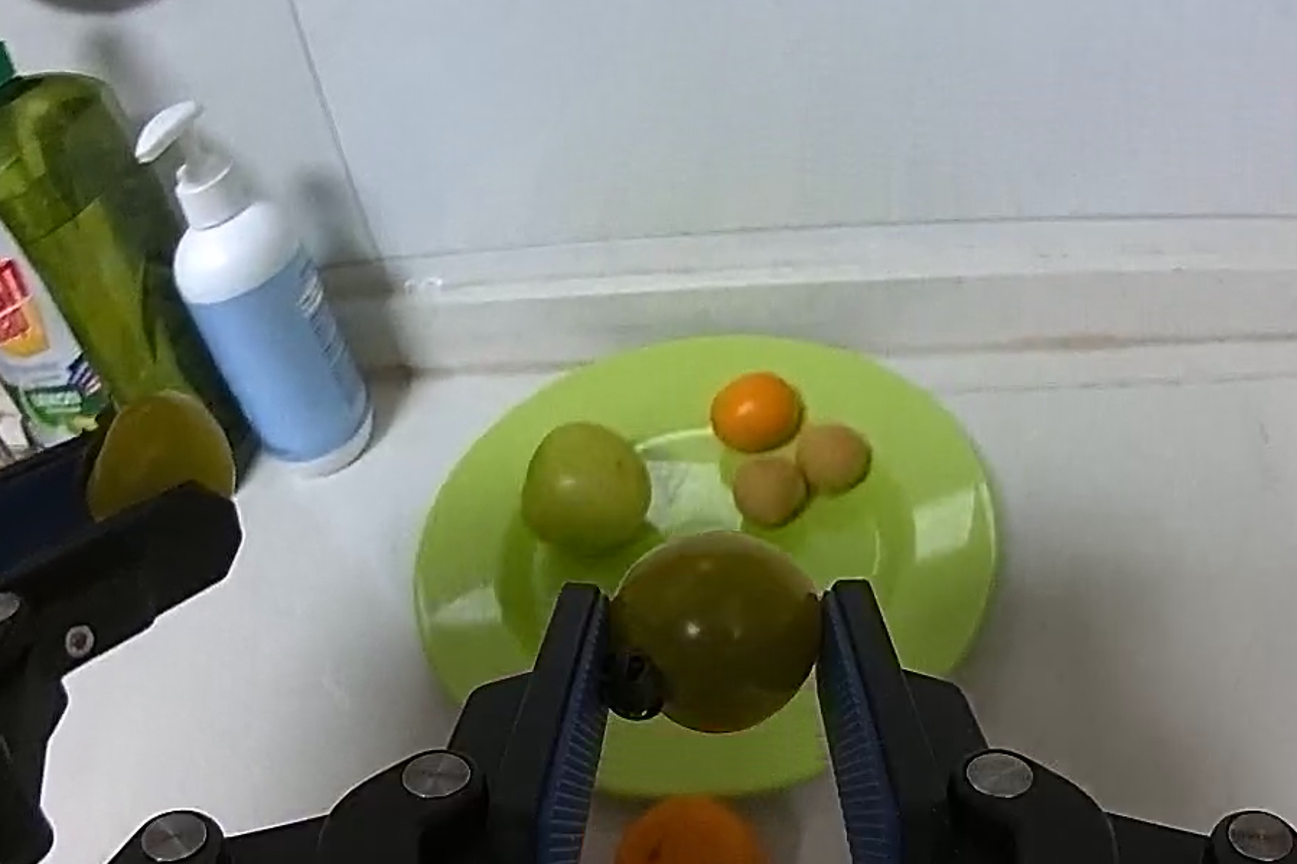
Question: If the orange located at x=687, y=863 and the green fruit located at x=583, y=485 were lined up directly in front of the lens without changing how far each is from it, which would stay fully visible, the green fruit located at x=583, y=485 or the orange located at x=687, y=863?
Answer: the orange

Question: If the arm must stay on the far side of the green dish-soap bottle located at x=54, y=238 from the orange located at x=687, y=863, which side of the green dish-soap bottle located at x=54, y=238 should it be on, left or right?
Answer: left

Question: If the green dish-soap bottle located at x=54, y=238 and the green fruit located at x=583, y=485 got mixed up and traded places, where would the green dish-soap bottle located at x=54, y=238 sit relative to the green fruit located at x=583, y=485 afterward, right or left?
Answer: right

Question: Viewing this photo on a small screen that starts at the top and scrolls down, which of the orange located at x=687, y=863 or the green fruit located at x=583, y=485 comes into view first?
Answer: the green fruit

